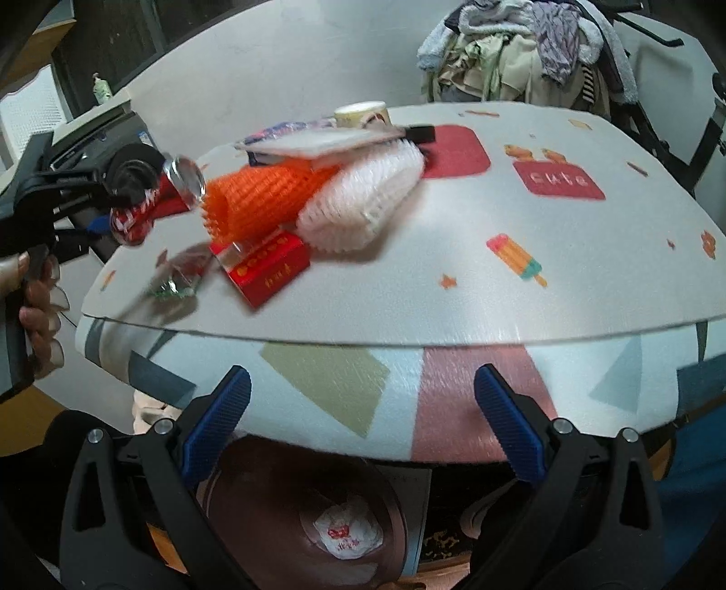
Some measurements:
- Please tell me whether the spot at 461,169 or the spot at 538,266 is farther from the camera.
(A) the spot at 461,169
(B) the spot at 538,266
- A
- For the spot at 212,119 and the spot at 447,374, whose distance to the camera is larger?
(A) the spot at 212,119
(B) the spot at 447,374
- A
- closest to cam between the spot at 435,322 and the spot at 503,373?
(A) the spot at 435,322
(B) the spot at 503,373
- B
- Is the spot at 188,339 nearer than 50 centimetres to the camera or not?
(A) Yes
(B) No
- A
